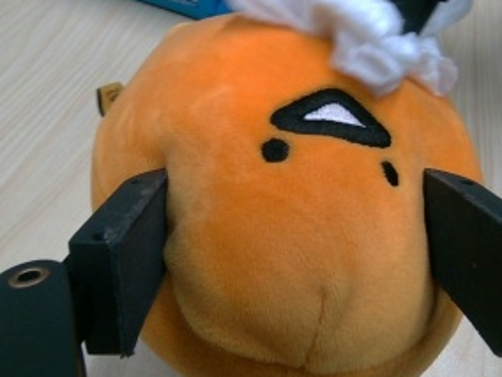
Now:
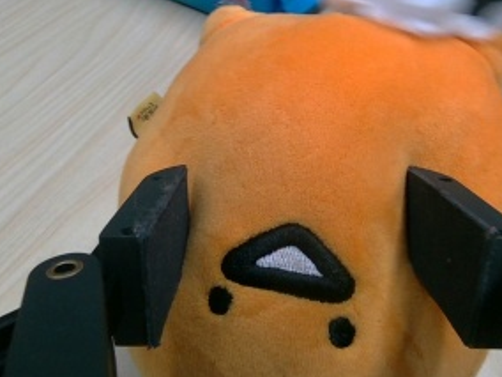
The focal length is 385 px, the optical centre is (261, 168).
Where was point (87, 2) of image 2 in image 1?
[25, 3]
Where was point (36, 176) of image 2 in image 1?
out of view
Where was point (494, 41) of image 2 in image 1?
moved
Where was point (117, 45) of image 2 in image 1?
[59, 46]
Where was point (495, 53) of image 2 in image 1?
moved
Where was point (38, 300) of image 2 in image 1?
on the gripper
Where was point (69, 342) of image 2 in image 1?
on the gripper
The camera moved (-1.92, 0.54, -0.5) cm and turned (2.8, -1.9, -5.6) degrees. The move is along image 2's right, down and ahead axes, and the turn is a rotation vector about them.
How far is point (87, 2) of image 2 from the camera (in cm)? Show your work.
Match in image 1: (25, 3)
Lens distortion: small
Without the rotation = (25, 3) rotated by (-2.8, 1.9, 5.6) degrees = (62, 7)
Disparity in x = 62 - 87 = -25 px
Pixels from centre = 62 - 261 = -199 px
Depth = (focal length × move right - pixels from centre × move ahead) / disparity = (385 × (-1.92) - (-199) × (-0.5)) / (-25) = (-739.2 - 99.5) / (-25) = -838.7 / (-25) = 33.5 cm
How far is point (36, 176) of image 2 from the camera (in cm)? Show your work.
Match in image 1: out of view, so can't triangulate
Depth by eye ≈ 20.2 cm
